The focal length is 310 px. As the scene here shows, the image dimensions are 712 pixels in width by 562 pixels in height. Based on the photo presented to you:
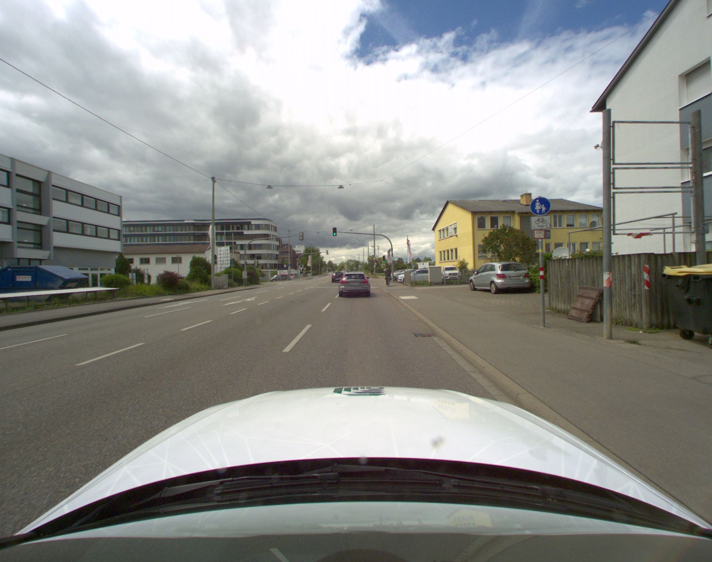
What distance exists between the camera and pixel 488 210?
3619 centimetres

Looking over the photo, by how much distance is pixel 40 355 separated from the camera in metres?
6.17

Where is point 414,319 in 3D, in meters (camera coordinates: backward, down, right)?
(-9.94, 1.19, 1.86)

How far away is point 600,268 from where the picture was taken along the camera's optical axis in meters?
7.56

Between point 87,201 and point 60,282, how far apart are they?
32.7 m

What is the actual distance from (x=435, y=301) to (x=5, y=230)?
132ft

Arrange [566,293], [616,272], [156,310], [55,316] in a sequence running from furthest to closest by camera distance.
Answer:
[156,310]
[55,316]
[566,293]
[616,272]

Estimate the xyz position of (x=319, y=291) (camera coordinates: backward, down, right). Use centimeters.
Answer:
(-2463, 81, -290)

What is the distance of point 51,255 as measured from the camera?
111ft

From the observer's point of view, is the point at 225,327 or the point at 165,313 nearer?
the point at 225,327

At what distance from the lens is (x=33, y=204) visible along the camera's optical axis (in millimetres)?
33439

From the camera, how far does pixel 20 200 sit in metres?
33.4

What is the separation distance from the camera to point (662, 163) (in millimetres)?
5819

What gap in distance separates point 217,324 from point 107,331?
2.92 meters

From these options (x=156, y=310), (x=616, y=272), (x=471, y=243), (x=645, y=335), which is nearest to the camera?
(x=645, y=335)

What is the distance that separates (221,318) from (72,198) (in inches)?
1667

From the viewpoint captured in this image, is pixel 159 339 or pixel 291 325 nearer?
pixel 159 339

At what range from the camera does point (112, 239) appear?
44.6 metres

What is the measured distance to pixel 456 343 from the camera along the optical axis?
6069 millimetres

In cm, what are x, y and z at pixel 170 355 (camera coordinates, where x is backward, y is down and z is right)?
(-598, 139, -354)

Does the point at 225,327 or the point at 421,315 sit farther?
the point at 421,315

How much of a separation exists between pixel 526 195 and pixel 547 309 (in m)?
34.4

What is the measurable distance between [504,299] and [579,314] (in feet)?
17.5
